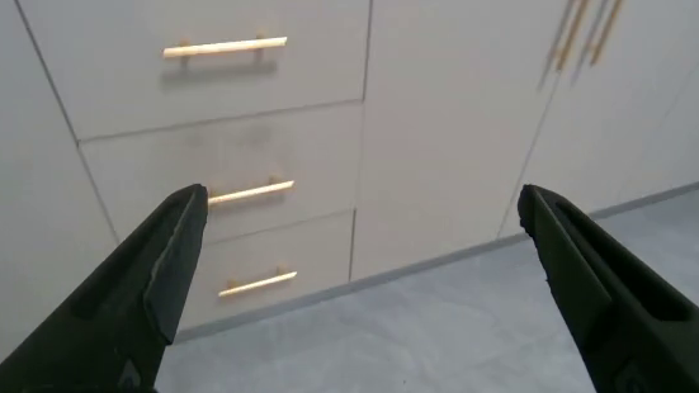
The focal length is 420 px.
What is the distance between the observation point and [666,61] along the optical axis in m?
0.938

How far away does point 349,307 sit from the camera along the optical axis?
0.998 m

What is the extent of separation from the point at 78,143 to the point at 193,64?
17.9cm

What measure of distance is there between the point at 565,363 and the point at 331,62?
0.857 m

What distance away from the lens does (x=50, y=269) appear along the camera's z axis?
0.599 m

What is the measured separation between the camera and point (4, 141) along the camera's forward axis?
475 millimetres

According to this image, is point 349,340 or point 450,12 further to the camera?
point 349,340

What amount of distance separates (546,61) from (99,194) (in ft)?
2.566

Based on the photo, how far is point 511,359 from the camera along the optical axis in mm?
950

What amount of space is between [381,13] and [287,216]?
0.356 metres

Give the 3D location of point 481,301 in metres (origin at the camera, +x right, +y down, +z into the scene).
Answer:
(0.333, 0.265, 1.059)

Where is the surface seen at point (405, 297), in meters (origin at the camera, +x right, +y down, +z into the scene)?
(0.139, 0.252, 1.043)

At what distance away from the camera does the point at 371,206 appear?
2.627 feet

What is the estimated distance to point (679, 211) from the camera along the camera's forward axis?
142.0 cm

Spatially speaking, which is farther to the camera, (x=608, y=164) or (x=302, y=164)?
(x=608, y=164)

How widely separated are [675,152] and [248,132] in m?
1.277

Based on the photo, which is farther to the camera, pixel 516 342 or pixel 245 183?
pixel 516 342

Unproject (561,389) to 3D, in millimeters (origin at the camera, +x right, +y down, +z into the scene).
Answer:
(463, 424, 913)

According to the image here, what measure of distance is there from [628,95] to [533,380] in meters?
0.677

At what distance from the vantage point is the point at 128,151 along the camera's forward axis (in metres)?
0.540

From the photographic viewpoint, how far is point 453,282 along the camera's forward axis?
1.100 meters
